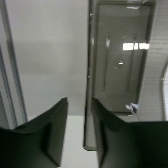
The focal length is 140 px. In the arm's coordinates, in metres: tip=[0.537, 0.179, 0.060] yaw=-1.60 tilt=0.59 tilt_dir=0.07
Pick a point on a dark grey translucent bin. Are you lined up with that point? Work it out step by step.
Dark grey translucent bin: at (119, 70)
Going straight down, the gripper lands at: (82, 89)
Gap right in the picture ≈ 0.047 m
Gap up in the picture ≈ 0.027 m
Picture right, in the arm's axes = (cos(yaw), sin(yaw)) = (cos(-1.60), sin(-1.60)) = (-0.029, -1.000)
Picture up, in the arm's axes = (-sin(yaw), cos(yaw)) = (1.000, -0.029)
Move = gap right * picture right + gap up * picture up = 0.047 * (-0.029, -1.000) + 0.027 * (1.000, -0.029) = (0.026, -0.048) m
New position = tip + move = (0.537, 0.179) + (0.026, -0.048) = (0.563, 0.131) m
Distance to move = sqrt(0.026^2 + (-0.048)^2) = 0.055 m
Lined up (within 0.02 m)? 0.055 >= 0.02, so no
